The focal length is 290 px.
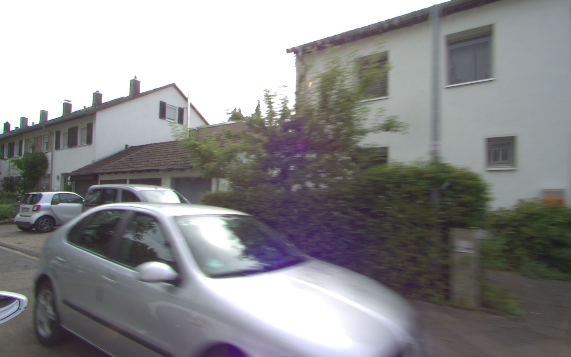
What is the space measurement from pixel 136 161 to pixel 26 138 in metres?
15.9

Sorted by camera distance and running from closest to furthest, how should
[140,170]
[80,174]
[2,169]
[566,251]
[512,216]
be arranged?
[566,251] < [512,216] < [140,170] < [80,174] < [2,169]

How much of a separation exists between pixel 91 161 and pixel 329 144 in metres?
17.2

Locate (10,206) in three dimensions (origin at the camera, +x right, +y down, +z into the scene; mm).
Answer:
(-13635, 1047, 14472)

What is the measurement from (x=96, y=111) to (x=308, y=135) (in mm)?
15768

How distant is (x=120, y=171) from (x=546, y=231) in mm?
14547

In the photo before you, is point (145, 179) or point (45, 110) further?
point (45, 110)

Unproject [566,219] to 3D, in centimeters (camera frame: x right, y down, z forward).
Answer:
(532, 65, 553)

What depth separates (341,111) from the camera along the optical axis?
480cm

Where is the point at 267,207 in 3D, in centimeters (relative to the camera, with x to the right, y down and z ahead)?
(-35, 42, 555)

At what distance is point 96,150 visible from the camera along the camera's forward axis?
17028 millimetres

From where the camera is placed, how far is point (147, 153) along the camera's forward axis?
15.6m

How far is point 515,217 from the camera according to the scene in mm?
6101

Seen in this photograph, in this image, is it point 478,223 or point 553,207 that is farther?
point 553,207

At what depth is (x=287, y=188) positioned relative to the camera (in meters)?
5.68

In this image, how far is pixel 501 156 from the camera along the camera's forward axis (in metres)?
6.87

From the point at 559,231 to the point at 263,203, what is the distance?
561cm

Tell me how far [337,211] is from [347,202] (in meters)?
0.21

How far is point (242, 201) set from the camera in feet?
19.4

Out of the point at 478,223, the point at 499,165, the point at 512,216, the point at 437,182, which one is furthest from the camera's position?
the point at 499,165

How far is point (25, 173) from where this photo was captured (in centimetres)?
2046

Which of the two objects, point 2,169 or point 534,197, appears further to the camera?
point 2,169

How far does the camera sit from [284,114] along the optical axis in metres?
4.93
